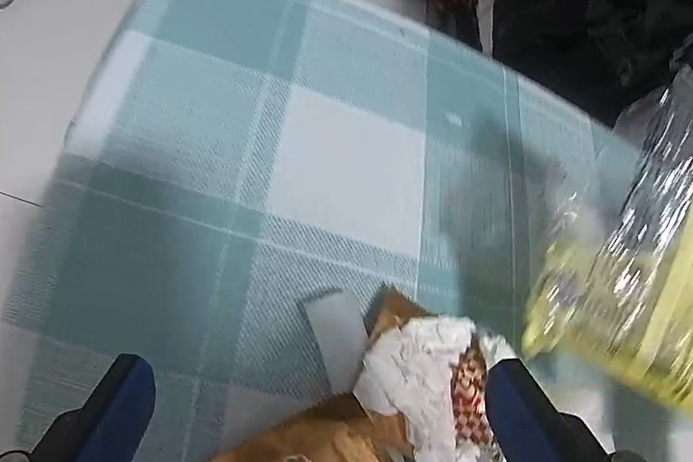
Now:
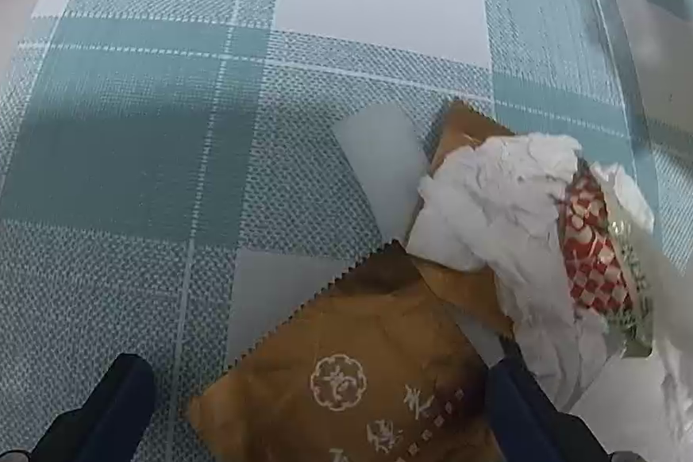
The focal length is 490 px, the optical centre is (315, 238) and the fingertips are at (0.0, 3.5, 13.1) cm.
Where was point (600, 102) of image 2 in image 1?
[496, 285]
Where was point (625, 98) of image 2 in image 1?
[515, 283]
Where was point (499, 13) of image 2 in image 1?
[432, 208]
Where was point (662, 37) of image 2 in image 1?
[556, 230]
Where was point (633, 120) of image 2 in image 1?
[518, 300]
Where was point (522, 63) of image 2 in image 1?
[442, 254]
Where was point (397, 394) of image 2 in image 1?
out of view
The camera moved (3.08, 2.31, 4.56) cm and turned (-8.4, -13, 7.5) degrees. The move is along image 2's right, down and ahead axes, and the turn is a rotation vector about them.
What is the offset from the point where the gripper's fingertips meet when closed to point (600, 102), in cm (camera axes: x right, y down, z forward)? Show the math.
In image 1: (496, 285)
Lens distortion: too large to triangulate
Depth ~ 13.7 cm
Right of the camera ~ 9.4 cm
Down from the camera ~ -4.5 cm
Offset = (right, down, depth) - fingertips = (9.4, -4.5, 13.7) - (0.0, 3.5, 13.1) = (9.4, -8.0, 0.6) cm
Between the fingers? no
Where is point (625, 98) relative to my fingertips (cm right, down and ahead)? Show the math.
In image 1: (515, 283)
Lens distortion: too large to triangulate
Depth ~ 13.9 cm
Right of the camera ~ 10.7 cm
Down from the camera ~ -4.8 cm
Offset = (right, down, depth) - fingertips = (10.7, -4.8, 13.9) - (0.0, 3.5, 13.1) = (10.7, -8.3, 0.8) cm
Between the fingers? no
